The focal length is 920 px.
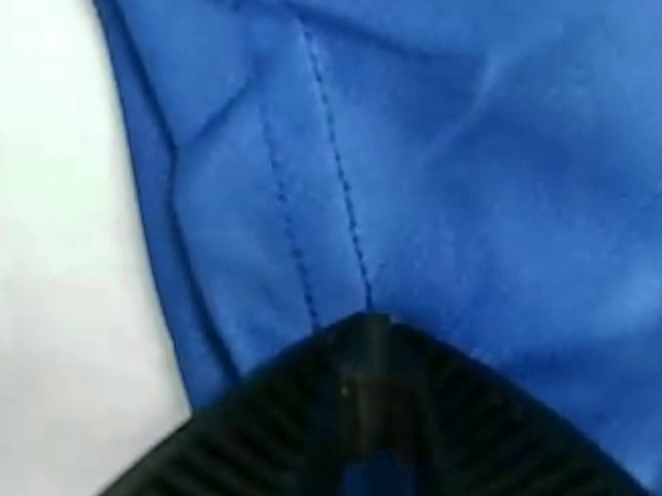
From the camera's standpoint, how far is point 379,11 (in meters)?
0.106

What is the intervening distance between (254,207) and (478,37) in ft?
0.111

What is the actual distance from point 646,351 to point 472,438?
3.1 centimetres

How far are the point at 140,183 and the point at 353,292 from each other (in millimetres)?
29

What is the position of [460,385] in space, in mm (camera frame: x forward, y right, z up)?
(106, 15, -16)

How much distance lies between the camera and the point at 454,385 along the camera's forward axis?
0.349 feet

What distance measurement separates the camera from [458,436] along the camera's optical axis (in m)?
0.099

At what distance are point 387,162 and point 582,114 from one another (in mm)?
24

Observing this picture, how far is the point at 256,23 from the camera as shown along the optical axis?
0.108 m

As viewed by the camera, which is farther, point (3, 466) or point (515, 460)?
point (3, 466)

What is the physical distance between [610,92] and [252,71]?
0.140 feet

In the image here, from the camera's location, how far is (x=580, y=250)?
4.41 inches

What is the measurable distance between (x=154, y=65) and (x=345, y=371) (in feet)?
0.138

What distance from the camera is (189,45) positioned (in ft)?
0.354

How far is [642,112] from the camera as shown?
0.349ft

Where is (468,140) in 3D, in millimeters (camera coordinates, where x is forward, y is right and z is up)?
(110, 17, 13)

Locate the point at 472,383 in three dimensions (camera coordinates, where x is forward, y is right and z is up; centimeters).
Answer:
(10.6, 1.6, -1.6)

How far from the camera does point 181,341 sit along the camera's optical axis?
0.120 m

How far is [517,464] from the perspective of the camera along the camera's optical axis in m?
0.094
